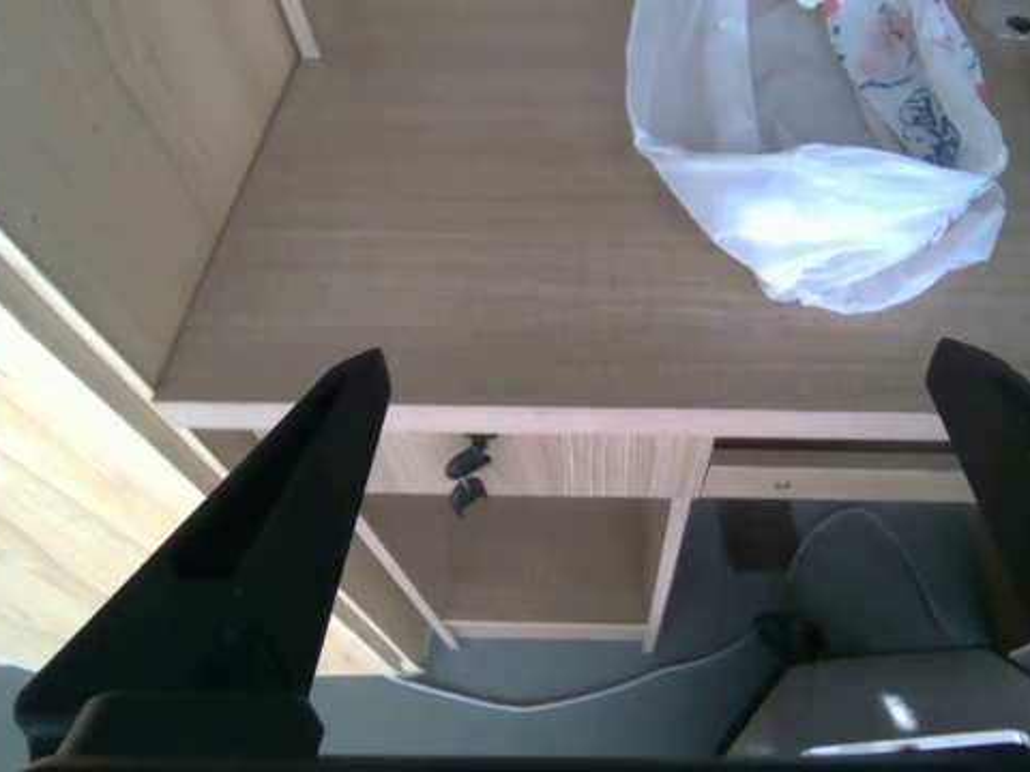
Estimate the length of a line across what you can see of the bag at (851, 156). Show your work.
Physical size: about 20.3 cm
Opposite edges: (644, 156), (1007, 156)
Apparent size = 1007 - 644 = 363 px
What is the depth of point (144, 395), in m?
0.376
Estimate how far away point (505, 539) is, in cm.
95.9
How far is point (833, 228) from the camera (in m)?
0.379
